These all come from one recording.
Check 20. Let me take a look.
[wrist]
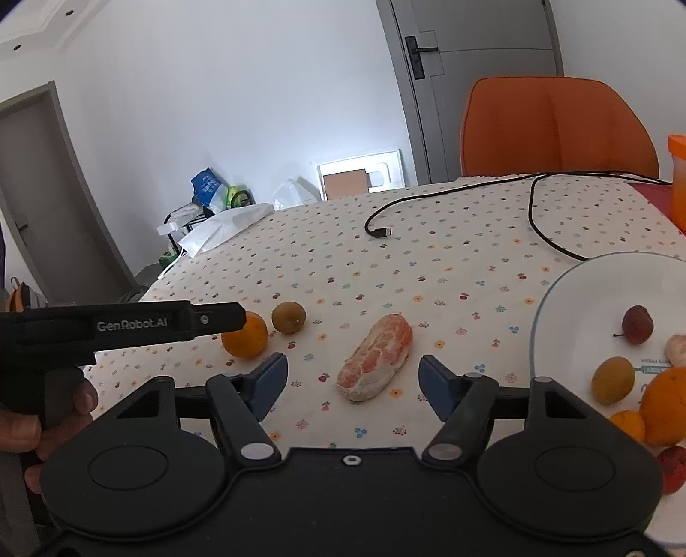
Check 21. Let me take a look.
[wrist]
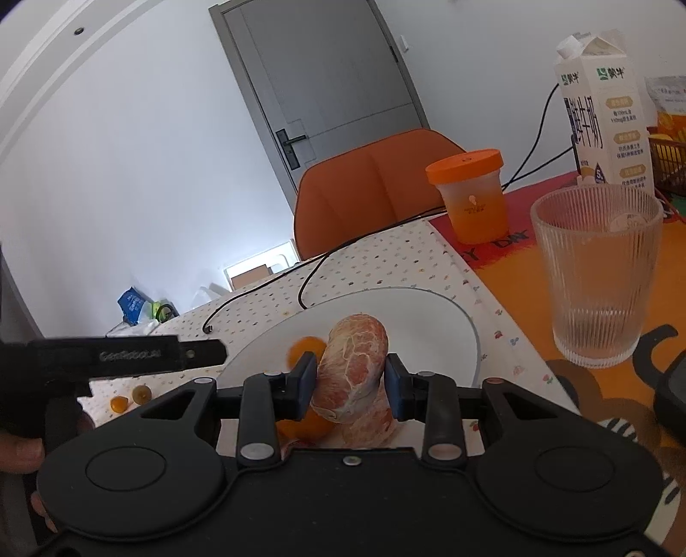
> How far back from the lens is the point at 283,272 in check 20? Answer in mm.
It's roughly 355mm from the lens.
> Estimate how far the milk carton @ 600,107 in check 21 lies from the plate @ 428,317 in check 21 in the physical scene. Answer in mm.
Roughly 271mm.
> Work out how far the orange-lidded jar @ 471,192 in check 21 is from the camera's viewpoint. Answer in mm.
The camera is 357mm from the orange-lidded jar @ 471,192 in check 21.
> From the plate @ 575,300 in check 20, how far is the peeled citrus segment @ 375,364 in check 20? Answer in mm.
It's about 136mm.
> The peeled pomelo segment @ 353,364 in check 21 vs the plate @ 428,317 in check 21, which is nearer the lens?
The peeled pomelo segment is the nearer one.
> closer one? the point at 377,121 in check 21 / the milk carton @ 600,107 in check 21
Looks like the milk carton @ 600,107 in check 21.
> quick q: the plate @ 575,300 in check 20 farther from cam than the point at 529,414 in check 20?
yes
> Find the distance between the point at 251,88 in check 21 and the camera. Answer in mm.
Around 1459mm.
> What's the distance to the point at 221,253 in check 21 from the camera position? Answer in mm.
I'd say 1815mm.
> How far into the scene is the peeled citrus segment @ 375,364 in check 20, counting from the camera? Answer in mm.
Looks like 189mm.
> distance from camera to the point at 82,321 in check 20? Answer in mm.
Depth: 96mm.
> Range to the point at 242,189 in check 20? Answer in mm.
Its depth is about 1882mm.
